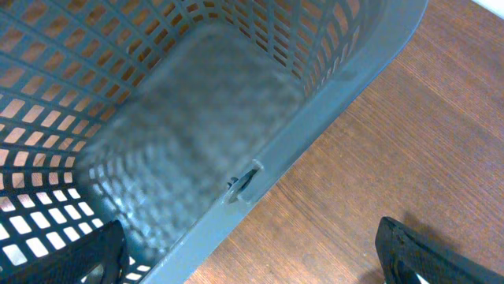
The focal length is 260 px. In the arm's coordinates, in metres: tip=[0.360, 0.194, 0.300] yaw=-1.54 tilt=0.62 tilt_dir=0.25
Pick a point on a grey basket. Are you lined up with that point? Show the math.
Grey basket: at (88, 50)
Where the gripper would land if lowered vertically: (282, 194)
Error right in the image: about -0.225 m
Error up in the image: about 0.173 m
Image right, in the arm's axes = (cos(yaw), sin(yaw)) = (cos(-1.54), sin(-1.54)) = (0.031, -1.000)
Image up, in the arm's axes = (-sin(yaw), cos(yaw)) = (1.000, 0.031)
Move = error right * image right + error up * image up = -0.225 * (0.031, -1.000) + 0.173 * (1.000, 0.031) = (0.166, 0.230) m
Target = tip + move = (0.360, 0.194) + (0.166, 0.230) = (0.526, 0.424) m
Distance to move = sqrt(0.166^2 + 0.230^2) = 0.284 m
Lined up (within 0.02 m)? 0.284 >= 0.02, so no
